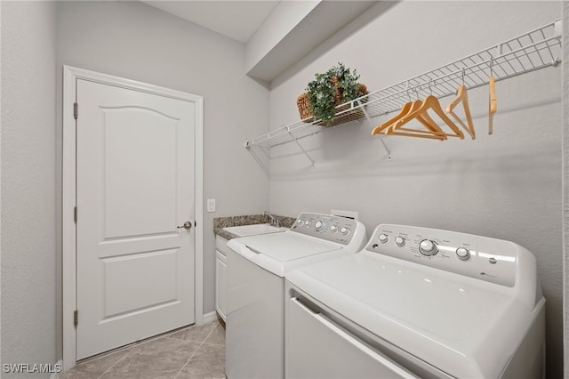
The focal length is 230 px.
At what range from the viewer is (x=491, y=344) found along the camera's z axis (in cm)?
50

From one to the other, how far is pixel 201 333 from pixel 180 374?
46cm

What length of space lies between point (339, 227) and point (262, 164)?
4.53 ft

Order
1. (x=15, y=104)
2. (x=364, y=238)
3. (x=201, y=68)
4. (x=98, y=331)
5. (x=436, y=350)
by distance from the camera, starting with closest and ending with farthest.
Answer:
(x=436, y=350)
(x=15, y=104)
(x=364, y=238)
(x=98, y=331)
(x=201, y=68)

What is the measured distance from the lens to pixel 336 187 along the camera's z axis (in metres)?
1.76

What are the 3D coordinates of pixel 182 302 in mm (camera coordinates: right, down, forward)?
(-903, 998, 2045)

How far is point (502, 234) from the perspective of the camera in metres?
0.98

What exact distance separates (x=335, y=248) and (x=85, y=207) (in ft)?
5.87

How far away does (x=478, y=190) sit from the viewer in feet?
3.46

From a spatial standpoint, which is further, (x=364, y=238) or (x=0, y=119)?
(x=364, y=238)

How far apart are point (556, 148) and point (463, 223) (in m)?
0.43

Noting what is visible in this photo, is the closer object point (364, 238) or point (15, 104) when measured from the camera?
point (15, 104)

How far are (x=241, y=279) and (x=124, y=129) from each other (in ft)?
4.96

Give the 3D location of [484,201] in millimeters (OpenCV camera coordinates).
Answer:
(900, 54, 1039)

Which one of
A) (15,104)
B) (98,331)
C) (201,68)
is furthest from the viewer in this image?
(201,68)

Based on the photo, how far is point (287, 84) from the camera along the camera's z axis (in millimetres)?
2314

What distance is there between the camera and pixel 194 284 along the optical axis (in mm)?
2111

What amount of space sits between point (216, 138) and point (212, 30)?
1045 mm

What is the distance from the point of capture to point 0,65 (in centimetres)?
74

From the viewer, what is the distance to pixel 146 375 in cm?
152

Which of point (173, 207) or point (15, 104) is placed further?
point (173, 207)

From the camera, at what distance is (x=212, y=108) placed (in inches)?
88.8

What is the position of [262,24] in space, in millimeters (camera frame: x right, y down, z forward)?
(-202, -1533, 2143)
